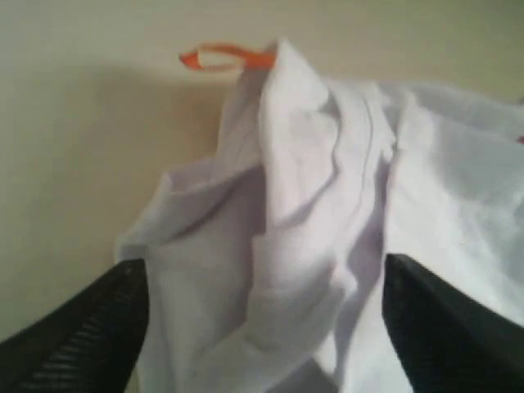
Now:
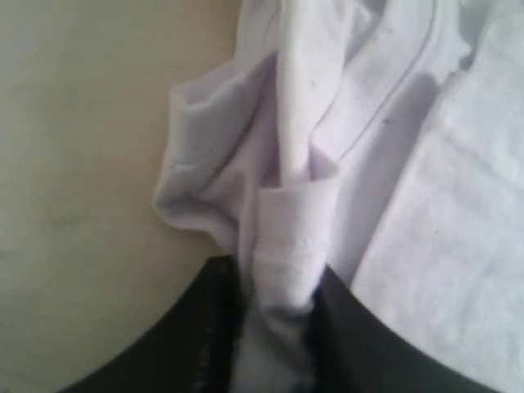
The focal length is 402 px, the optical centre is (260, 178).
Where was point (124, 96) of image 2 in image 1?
[125, 202]
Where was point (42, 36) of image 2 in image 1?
[63, 165]
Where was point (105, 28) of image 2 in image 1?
[109, 153]
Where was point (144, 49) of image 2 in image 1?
[139, 165]
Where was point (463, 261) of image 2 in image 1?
hidden
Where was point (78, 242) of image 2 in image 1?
hidden
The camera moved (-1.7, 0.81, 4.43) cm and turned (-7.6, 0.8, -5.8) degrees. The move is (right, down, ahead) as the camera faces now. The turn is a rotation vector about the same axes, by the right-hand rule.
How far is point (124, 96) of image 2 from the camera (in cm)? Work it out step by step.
Same point in image 1: (125, 202)
Lens distortion: small
Without the rotation = (125, 202) rotated by (7.6, -0.8, 5.8) degrees = (119, 134)
Shift in y = 134 − 96 = 38 px
Pixels from centre = 134 − 178 = -44 px
Depth = (focal length × move down − pixels from centre × move ahead) / shift = (402 × 0.81 − (-44) × 4.43) / 38 = (325.62 − (-194.92)) / 38 = 520.54 / 38 = 13.7 cm
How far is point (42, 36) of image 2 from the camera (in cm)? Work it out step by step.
Same point in image 1: (63, 165)
Lens distortion: small
Without the rotation = (63, 165) rotated by (7.6, -0.8, 5.8) degrees = (58, 90)
Shift in y = 90 − 36 = 54 px
Pixels from centre = 90 − 178 = -88 px
Depth = (focal length × move down − pixels from centre × move ahead) / shift = (402 × 0.81 − (-88) × 4.43) / 54 = (325.62 − (-389.84)) / 54 = 715.46 / 54 = 13.2 cm
